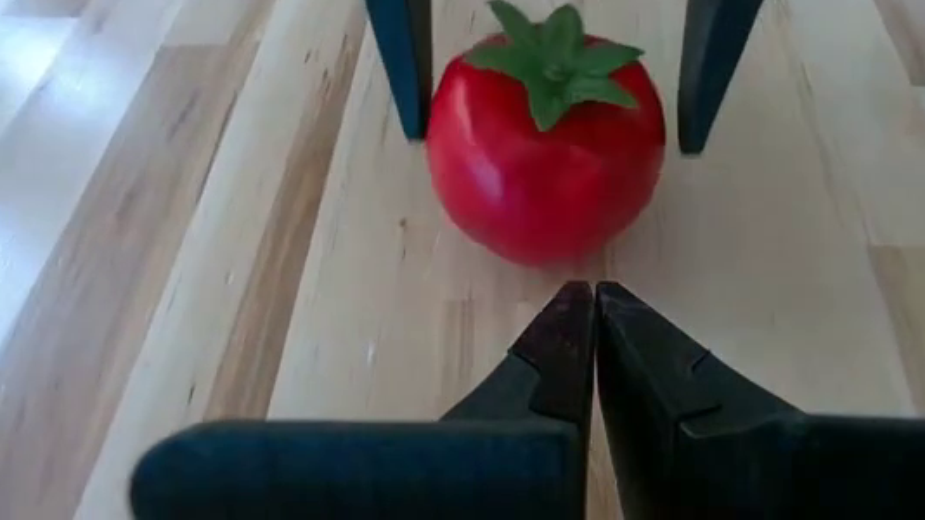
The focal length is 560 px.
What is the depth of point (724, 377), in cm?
6.8
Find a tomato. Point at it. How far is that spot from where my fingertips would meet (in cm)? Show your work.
Where the fingertips would meet: pixel (597, 311), depth: about 11.0 cm
Tomato: pixel (544, 191), depth: about 13.3 cm
Forward = object depth - fingertip depth = 13.3 - 11.0 = 2.3 cm
Right of the fingertips: about -1.0 cm
Down from the fingertips: about -2.4 cm
Straight-line distance = sqrt(forward^2 + right^2 + down^2) = sqrt(2.3^2 + (-1.0)^2 + (-2.4)^2) = 3.5 cm
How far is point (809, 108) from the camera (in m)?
0.211
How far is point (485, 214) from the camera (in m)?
0.138
